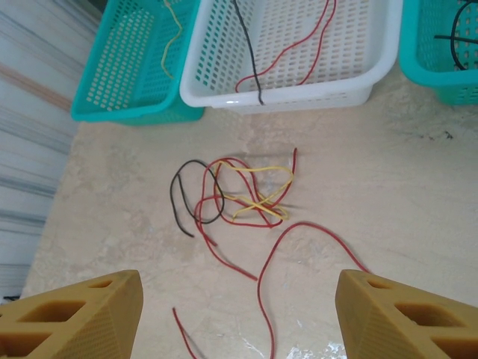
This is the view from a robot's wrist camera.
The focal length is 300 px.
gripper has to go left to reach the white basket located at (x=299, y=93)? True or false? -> false
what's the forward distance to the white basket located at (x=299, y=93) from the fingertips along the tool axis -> 24.5 centimeters
